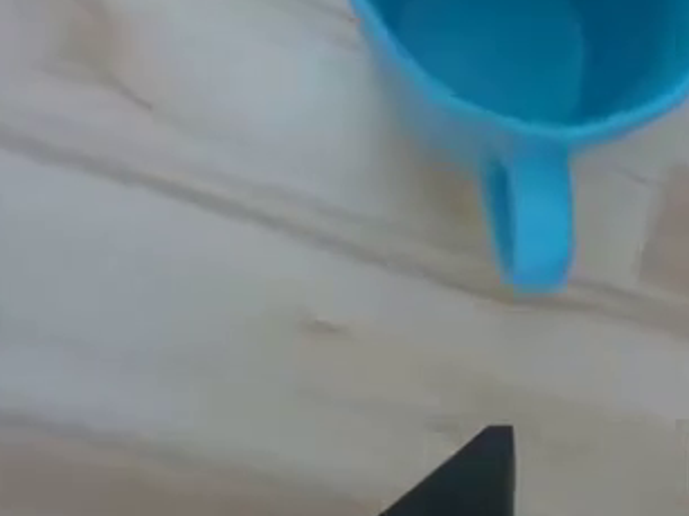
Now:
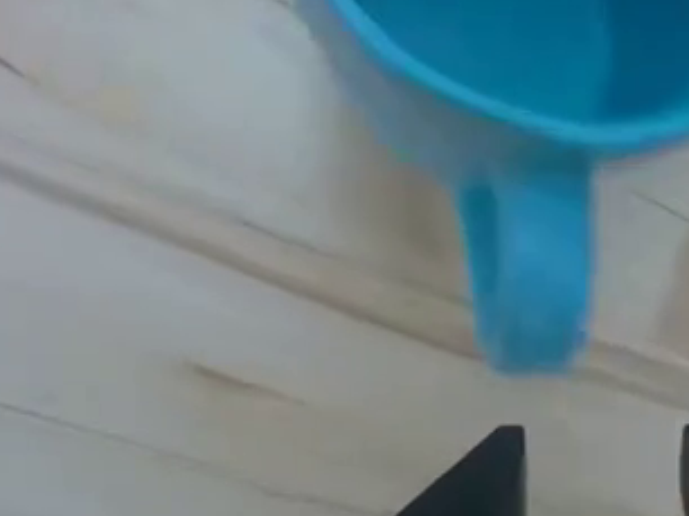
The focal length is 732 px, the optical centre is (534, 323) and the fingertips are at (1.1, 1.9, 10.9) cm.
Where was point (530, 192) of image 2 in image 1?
[529, 174]
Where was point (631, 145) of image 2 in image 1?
[599, 135]
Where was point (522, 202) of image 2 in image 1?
[525, 183]
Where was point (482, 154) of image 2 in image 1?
[494, 150]
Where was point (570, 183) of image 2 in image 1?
[556, 167]
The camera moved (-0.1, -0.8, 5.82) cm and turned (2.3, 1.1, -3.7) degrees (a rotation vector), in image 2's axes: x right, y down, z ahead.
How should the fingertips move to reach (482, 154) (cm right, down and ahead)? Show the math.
In image 1: (494, 150)
Lens distortion: small
Without the rotation = (494, 150) rotated by (-2.3, -1.1, 3.7) degrees = (491, 178)
Parallax in y = 178 - 154 = 24 px
Pixels from centre = 178 - 323 = -145 px
Depth = (focal length × move down - pixels from centre × move ahead) / parallax = (732 × (-0.8) - (-145) × 5.82) / 24 = (-585.6 - (-843.9)) / 24 = 258.3 / 24 = 10.8 cm
Right of the camera = (x - centre x) × depth / focal length = (482 - 534) × 10.8 / 732 = -0.8 cm
Down from the camera = (y - centre y) × depth / focal length = (154 - 323) × 10.8 / 732 = -2.5 cm
Offset = (right, down, depth) - fingertips = (-0.8, -2.5, 10.8) - (1.1, 1.9, 10.9) = (-1.9, -4.4, -0.1) cm
Is that point where the fingertips would close? no
